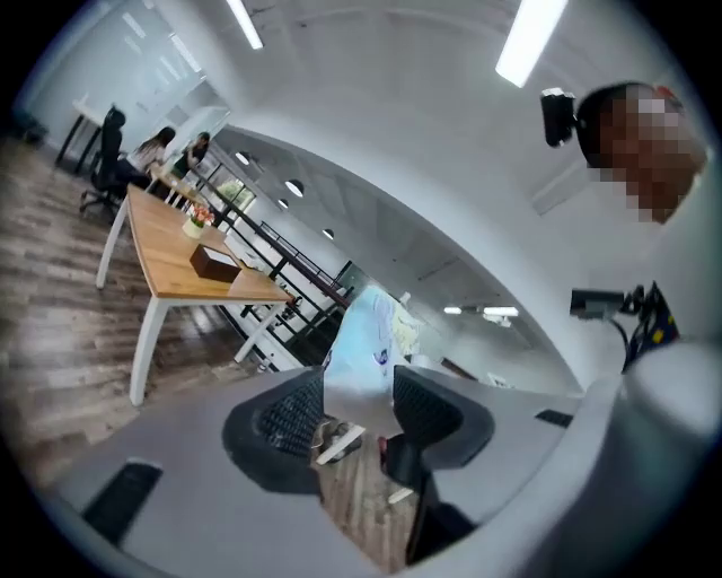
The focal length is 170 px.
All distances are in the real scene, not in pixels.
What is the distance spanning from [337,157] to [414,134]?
1040 mm

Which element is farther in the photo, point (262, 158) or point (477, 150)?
point (262, 158)

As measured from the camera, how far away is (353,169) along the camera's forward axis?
1.71 m

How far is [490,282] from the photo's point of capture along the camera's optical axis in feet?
5.55

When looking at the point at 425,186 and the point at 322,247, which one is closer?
the point at 425,186

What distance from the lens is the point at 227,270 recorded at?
0.65 m

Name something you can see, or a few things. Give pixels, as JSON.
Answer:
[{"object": "packet", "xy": [367, 333]}]

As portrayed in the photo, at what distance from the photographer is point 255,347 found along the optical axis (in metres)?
1.49

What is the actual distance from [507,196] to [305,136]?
8.783ft

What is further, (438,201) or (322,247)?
(322,247)

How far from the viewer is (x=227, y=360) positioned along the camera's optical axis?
1.12m

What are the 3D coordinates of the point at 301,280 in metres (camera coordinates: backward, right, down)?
(-6.527, -2.368, -0.243)

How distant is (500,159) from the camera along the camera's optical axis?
1371 mm

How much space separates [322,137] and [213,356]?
2732 mm

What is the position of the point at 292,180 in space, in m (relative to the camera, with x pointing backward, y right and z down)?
(-3.387, -1.580, -2.449)

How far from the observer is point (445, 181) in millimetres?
1643

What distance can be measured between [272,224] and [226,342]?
281.45 inches

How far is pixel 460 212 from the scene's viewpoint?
1614mm
